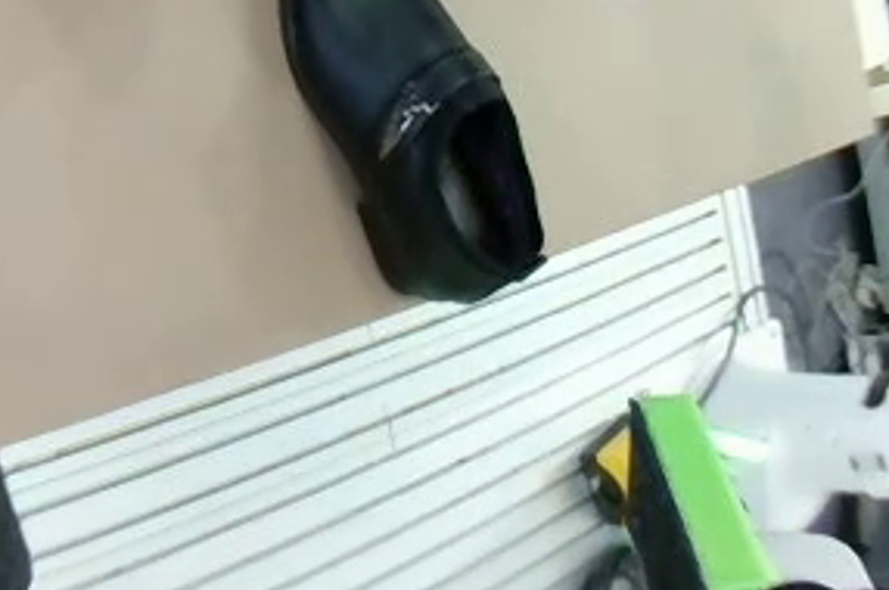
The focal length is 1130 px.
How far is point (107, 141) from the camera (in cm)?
59.9
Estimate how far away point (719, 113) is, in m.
0.92
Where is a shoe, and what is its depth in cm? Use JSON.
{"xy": [408, 100], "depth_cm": 62.6}
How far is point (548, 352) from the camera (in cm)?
96.2
